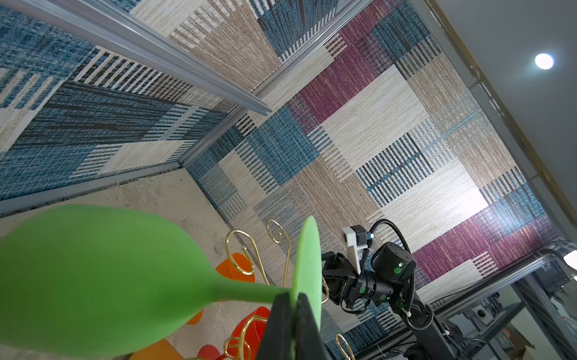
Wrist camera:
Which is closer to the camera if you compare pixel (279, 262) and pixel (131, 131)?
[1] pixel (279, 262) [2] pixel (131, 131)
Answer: 2
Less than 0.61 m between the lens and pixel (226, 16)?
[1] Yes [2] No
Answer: 1
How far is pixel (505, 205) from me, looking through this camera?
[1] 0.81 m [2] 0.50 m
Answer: 1
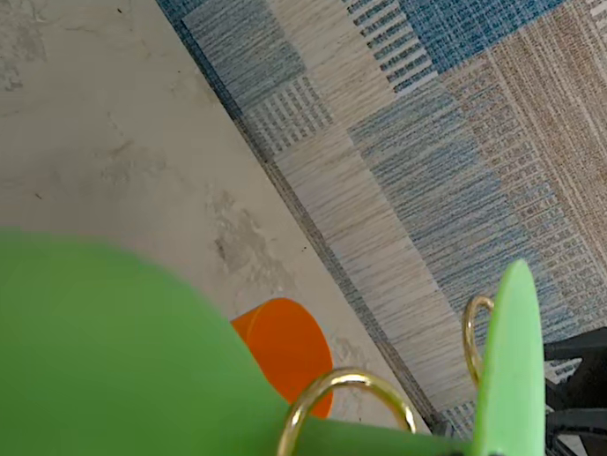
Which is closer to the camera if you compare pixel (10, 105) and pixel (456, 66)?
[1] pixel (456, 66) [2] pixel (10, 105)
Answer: 2
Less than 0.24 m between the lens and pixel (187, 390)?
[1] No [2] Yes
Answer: 2
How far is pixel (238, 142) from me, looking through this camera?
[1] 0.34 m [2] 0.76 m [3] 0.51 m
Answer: 2
